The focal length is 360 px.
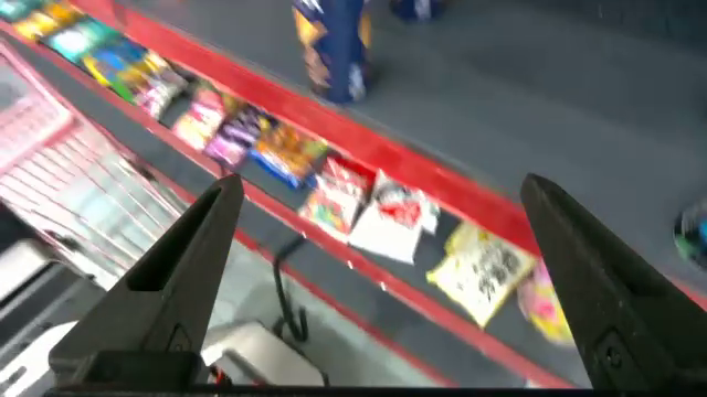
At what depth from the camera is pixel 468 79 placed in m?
0.399

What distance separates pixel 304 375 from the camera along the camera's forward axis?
100.1 cm

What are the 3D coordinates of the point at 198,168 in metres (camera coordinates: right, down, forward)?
(-0.590, -0.124, 1.381)

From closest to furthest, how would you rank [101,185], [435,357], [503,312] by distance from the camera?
[503,312]
[435,357]
[101,185]

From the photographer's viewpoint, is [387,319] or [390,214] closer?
[390,214]

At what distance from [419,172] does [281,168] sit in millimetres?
525

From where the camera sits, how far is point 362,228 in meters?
0.750

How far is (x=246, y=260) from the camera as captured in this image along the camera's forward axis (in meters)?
1.304

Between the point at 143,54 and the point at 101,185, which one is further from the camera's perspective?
the point at 101,185

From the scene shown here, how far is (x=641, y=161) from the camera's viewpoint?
1.098 feet

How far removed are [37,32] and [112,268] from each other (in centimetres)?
82.7

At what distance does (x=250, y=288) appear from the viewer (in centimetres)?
126.5

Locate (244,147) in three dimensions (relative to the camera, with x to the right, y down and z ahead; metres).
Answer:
(-0.264, -0.129, 0.881)

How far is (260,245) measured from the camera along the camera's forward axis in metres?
1.223

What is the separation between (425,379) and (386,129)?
97.6 cm

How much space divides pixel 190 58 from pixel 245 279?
0.943 meters

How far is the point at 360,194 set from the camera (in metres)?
0.767

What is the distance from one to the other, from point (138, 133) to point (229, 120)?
0.772 meters

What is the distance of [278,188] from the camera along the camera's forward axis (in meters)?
0.829

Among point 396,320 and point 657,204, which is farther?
point 396,320

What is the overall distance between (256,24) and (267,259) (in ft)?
2.959

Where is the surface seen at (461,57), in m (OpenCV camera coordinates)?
(0.123, -0.164, 0.418)

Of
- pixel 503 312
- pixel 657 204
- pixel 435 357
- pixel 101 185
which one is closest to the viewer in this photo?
pixel 657 204
